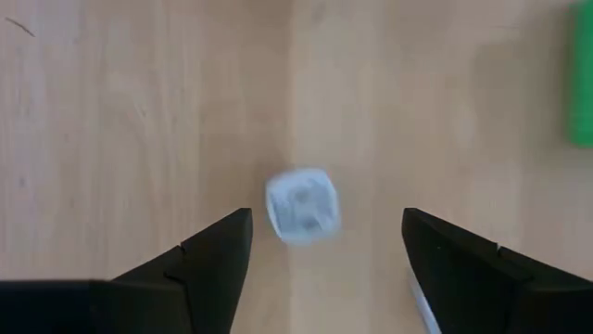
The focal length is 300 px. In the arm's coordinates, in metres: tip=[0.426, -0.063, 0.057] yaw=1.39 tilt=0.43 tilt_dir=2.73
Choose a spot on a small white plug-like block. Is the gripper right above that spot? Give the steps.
Small white plug-like block: pixel (303, 206)
Going straight down, the gripper lands at: (323, 219)
Gap right in the image ≈ -0.008 m
Gap up in the image ≈ 0.005 m
Image right, in the arm's axes = (cos(yaw), sin(yaw)) = (cos(1.39), sin(1.39)) = (0.180, 0.984)
Image up, in the arm's axes = (-sin(yaw), cos(yaw)) = (-0.984, 0.180)
Move = gap right · image right + gap up · image up = -0.008 · (0.180, 0.984) + 0.005 · (-0.984, 0.180) = (-0.006, -0.007) m
New position = tip + move = (0.426, -0.063) + (-0.006, -0.007) = (0.420, -0.070) m
Distance to move = √((-0.006)² + (-0.007)²) = 0.009 m
Lined up (within 0.02 m)? 0.009 < 0.02, so yes
